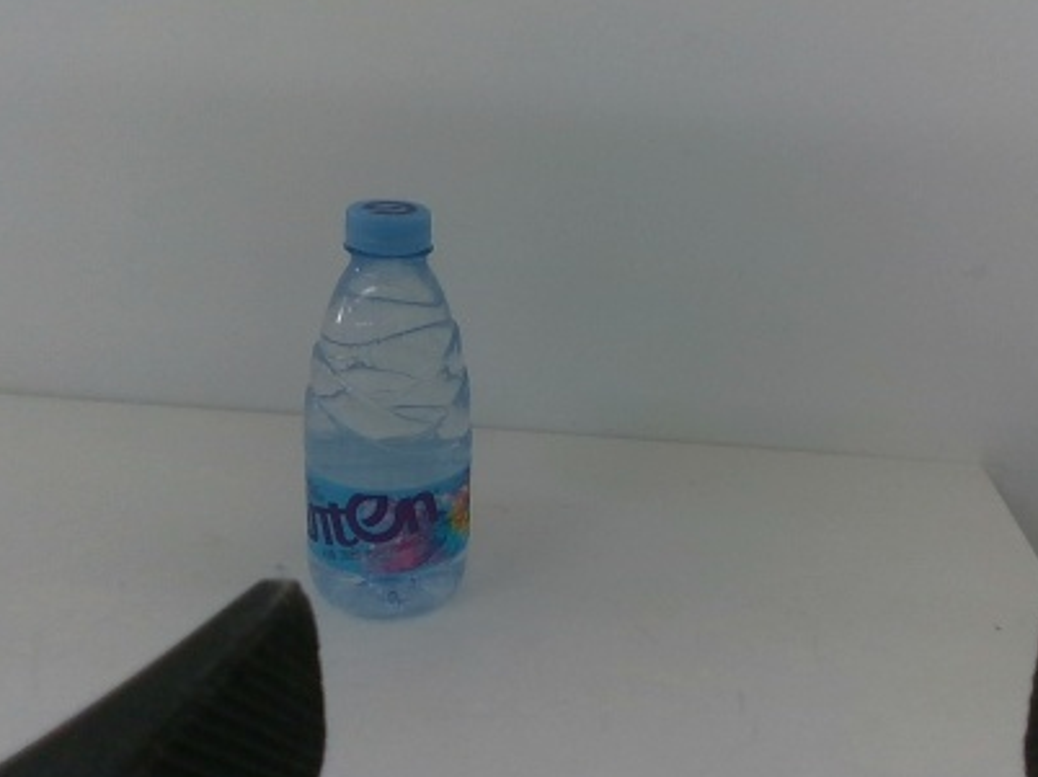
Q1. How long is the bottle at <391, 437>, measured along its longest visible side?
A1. 16.5 cm

